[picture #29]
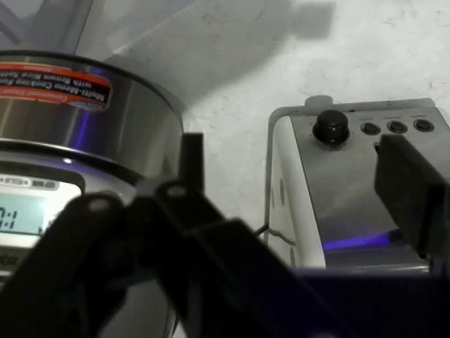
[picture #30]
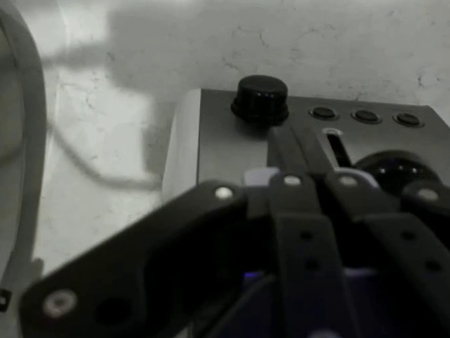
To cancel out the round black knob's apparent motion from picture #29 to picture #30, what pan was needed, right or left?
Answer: left
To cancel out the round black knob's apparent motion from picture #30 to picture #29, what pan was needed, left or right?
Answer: right
